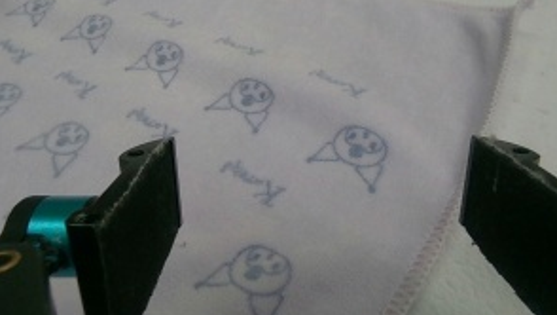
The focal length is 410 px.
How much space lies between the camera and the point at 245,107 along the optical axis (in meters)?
0.181

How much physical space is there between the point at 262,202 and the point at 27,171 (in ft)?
0.333

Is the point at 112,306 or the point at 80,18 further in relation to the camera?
the point at 80,18

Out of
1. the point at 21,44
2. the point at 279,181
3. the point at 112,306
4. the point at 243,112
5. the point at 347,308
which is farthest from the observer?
the point at 21,44

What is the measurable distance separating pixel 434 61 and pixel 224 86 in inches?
3.84

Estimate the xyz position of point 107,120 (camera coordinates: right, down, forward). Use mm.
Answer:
(-77, -17, 185)

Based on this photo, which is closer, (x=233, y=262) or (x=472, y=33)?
(x=233, y=262)

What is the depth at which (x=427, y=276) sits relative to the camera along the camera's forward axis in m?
0.128

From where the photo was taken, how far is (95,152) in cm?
17.4

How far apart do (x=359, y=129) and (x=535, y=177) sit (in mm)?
93

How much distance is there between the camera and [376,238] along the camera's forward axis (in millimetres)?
138

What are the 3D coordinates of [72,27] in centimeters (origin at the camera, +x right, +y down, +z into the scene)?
(-11.9, -7.5, 23.5)

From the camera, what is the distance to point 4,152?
17.9cm

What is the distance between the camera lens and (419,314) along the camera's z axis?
0.122m

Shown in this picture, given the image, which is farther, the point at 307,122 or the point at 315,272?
the point at 307,122

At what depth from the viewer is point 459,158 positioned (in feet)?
0.505

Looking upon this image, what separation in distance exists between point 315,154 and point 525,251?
9.1 cm

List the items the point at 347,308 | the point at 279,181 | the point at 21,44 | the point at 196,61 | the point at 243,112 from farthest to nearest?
the point at 21,44, the point at 196,61, the point at 243,112, the point at 279,181, the point at 347,308

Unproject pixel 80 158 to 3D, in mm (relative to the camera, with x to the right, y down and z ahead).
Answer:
(-83, 0, 172)

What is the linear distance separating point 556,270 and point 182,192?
0.120 metres

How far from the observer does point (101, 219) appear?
0.069 metres

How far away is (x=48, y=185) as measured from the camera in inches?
6.50

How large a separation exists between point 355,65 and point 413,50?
0.030 meters
